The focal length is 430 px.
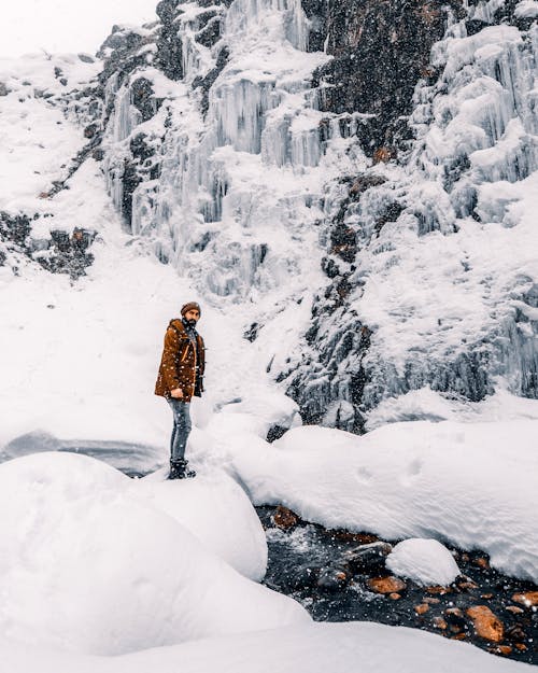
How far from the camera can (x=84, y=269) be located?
56.9 ft

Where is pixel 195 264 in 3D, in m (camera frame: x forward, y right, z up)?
(16.44, -2.83, 2.76)

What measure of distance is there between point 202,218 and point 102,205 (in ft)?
19.3

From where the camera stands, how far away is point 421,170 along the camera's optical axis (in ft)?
41.0

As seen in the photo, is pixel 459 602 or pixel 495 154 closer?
pixel 459 602

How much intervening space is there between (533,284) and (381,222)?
4.85m

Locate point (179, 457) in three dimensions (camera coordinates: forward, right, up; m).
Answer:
(4.49, -0.94, -1.26)

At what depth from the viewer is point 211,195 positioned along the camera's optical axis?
1700 cm

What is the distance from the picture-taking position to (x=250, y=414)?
29.8 feet

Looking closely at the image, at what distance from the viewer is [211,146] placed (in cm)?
1741

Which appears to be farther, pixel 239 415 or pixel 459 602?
pixel 239 415

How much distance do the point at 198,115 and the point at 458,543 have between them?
19.9 metres

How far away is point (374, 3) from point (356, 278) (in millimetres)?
11987

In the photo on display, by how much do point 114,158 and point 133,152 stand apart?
3.57 feet

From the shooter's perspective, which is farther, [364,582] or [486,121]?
[486,121]

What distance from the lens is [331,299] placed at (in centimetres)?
1229

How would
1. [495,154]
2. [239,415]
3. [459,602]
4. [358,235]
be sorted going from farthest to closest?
[358,235] > [495,154] > [239,415] > [459,602]

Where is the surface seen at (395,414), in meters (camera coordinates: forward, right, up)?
(9.18, 2.71, -1.66)

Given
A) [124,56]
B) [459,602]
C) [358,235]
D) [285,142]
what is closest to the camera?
[459,602]

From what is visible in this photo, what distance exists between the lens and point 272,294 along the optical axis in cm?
1480

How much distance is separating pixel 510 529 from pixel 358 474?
1.52m

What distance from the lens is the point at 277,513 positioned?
487 cm

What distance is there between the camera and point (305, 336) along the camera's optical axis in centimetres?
1227
